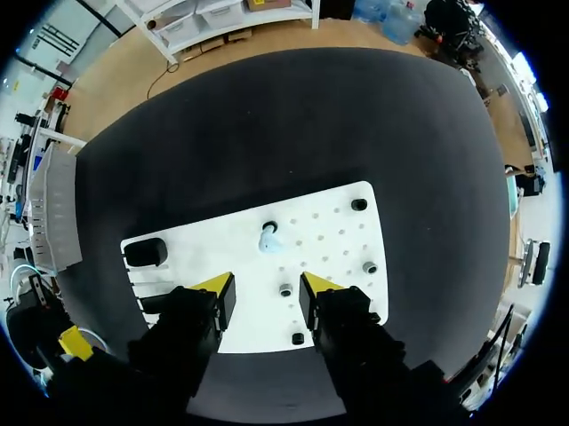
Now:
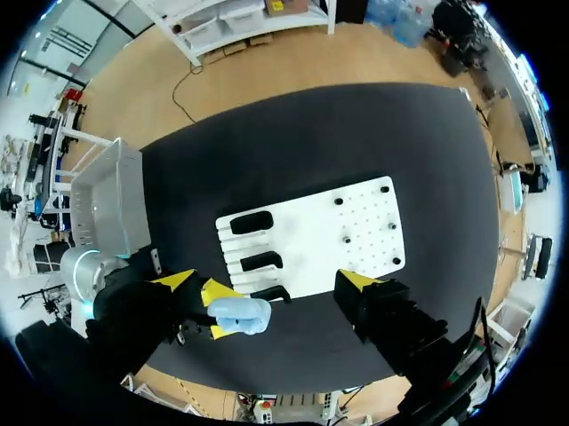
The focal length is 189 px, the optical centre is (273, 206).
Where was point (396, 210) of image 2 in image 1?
[380, 241]
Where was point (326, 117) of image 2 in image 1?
[265, 92]
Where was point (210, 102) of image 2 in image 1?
hidden
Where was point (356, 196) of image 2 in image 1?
[308, 216]
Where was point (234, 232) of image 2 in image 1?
[129, 262]
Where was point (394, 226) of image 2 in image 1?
[373, 268]
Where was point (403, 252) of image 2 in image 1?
[385, 303]
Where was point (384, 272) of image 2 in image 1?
hidden
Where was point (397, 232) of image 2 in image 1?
[379, 278]
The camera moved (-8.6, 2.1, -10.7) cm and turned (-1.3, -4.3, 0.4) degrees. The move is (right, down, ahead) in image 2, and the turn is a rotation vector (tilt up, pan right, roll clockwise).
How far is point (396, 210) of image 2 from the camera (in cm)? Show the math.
Match in image 1: (380, 241)
Lens distortion: too large to triangulate
Estimated depth ≈ 25.5 cm
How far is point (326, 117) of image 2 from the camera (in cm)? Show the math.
Match in image 1: (265, 92)
Lens distortion: too large to triangulate
Estimated depth ≈ 28.3 cm
